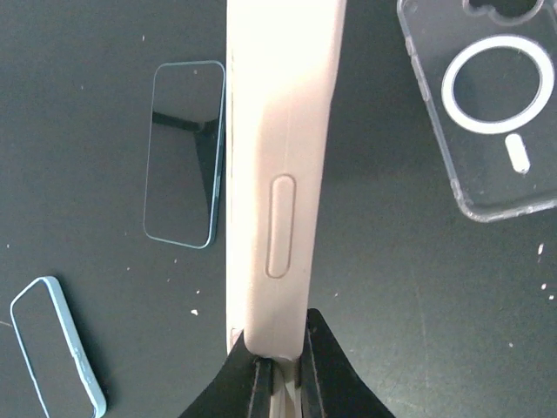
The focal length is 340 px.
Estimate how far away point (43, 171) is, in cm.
35.5
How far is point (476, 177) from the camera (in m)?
0.202
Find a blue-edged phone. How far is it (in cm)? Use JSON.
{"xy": [184, 161], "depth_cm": 27.6}
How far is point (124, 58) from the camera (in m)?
0.309
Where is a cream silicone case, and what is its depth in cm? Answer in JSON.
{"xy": [283, 43], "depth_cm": 4.3}
